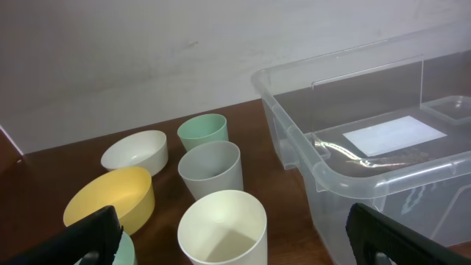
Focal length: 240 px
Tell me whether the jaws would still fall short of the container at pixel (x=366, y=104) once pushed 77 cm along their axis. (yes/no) No
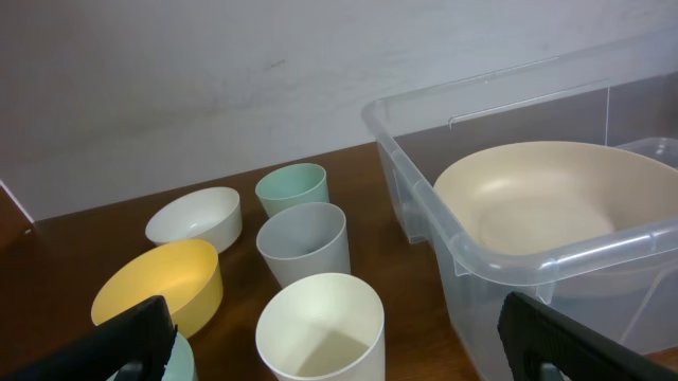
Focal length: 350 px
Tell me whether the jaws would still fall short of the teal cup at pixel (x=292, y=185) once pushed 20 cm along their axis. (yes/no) Yes
